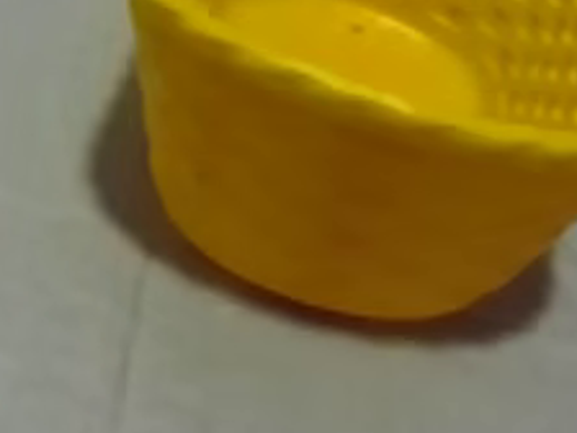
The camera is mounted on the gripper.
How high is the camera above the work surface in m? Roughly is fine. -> 0.26 m.
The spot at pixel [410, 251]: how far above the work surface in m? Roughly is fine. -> 0.05 m.
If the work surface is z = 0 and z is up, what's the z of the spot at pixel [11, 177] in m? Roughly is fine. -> 0.00 m.
